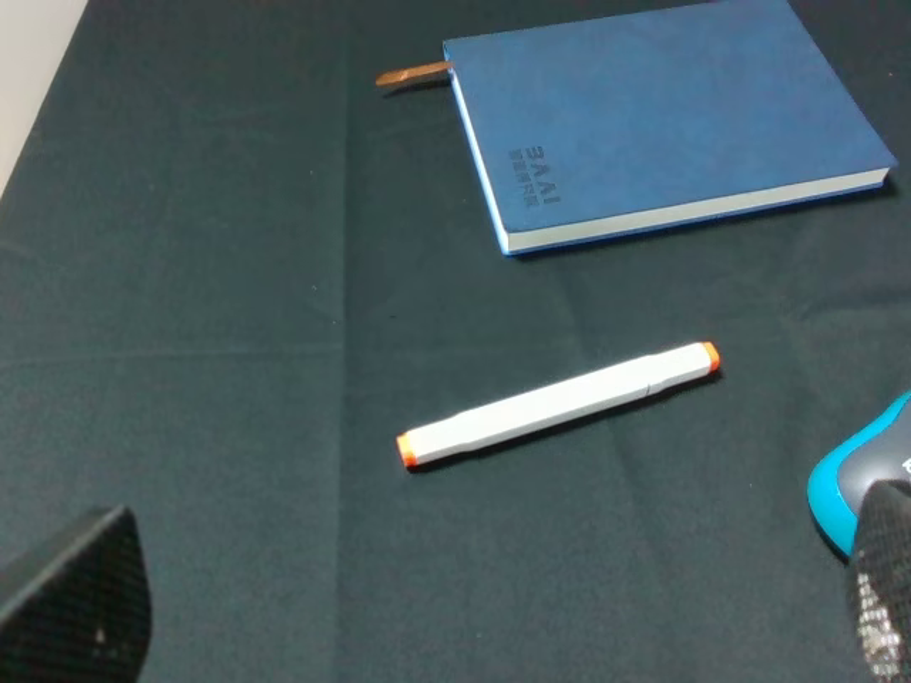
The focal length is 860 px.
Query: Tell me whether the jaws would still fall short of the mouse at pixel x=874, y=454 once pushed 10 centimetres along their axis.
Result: Yes.
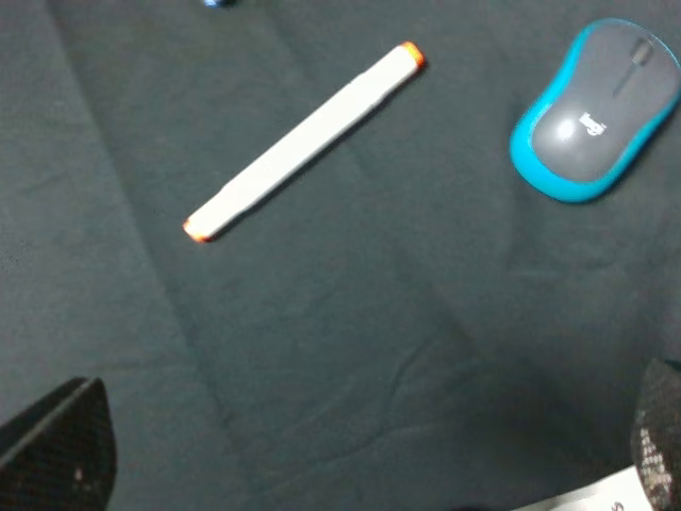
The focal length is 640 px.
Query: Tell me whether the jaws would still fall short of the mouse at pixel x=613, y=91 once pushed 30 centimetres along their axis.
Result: No.
